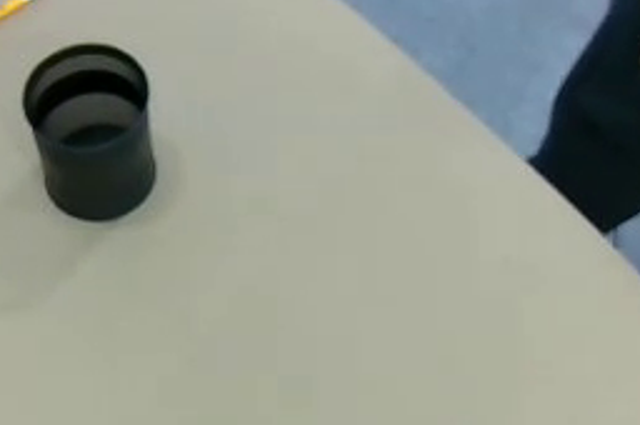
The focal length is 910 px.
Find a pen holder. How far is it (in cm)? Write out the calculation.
Location: (88, 88)
Endpoints: (82, 45), (95, 220)
Apparent size = √((95 - 82)² + (220 - 45)²) = 175 px
Actual size ≈ 12.1 cm
Distance from the camera = focal length × actual size / apparent size = 910 × 12.1 / 175 = 62.9 cm
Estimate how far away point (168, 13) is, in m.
0.710
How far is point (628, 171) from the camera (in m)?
1.003
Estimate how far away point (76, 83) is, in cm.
59.7
